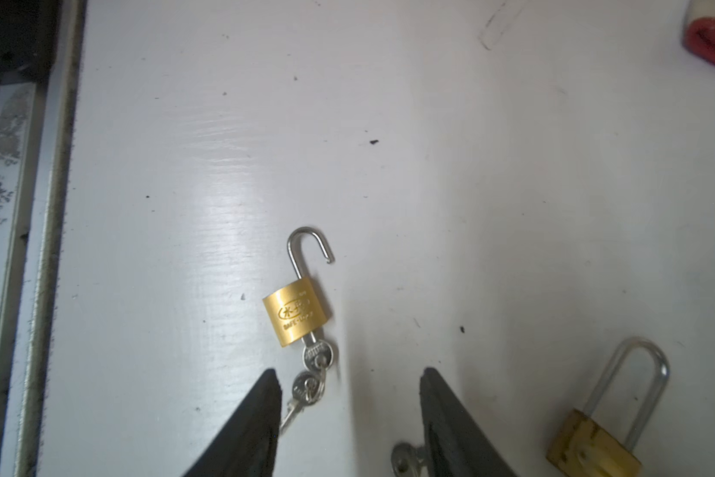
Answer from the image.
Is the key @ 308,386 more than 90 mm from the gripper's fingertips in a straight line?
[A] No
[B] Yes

A

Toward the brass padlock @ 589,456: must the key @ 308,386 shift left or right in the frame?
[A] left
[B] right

B

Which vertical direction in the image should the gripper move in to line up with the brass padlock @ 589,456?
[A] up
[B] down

B

